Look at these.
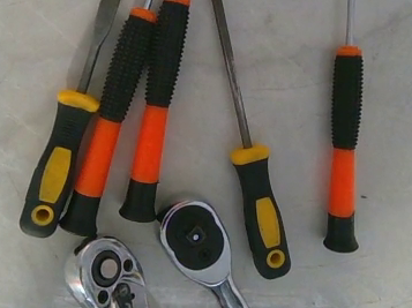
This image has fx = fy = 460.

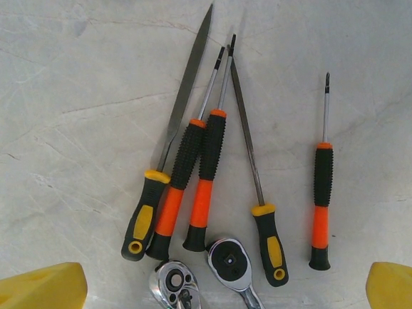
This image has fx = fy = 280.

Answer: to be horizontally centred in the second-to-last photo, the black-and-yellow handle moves right.
